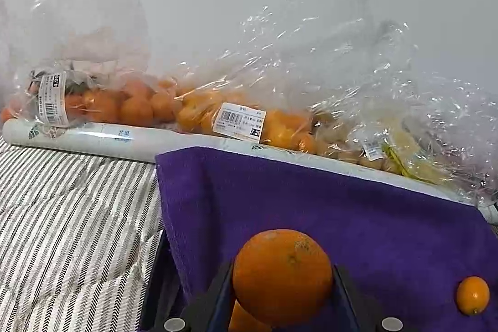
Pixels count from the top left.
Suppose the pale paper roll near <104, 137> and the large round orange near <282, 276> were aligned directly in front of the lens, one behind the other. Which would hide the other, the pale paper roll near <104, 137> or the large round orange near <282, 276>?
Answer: The large round orange.
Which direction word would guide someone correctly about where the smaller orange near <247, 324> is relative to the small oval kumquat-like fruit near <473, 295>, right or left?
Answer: Left.
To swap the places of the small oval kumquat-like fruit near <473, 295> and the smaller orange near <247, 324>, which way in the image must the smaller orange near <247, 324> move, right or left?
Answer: Right.
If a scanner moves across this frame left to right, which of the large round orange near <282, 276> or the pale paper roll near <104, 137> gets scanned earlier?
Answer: The pale paper roll.
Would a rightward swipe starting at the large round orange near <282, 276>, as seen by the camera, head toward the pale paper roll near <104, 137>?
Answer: No.
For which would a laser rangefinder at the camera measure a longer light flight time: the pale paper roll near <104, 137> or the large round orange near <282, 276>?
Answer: The pale paper roll.
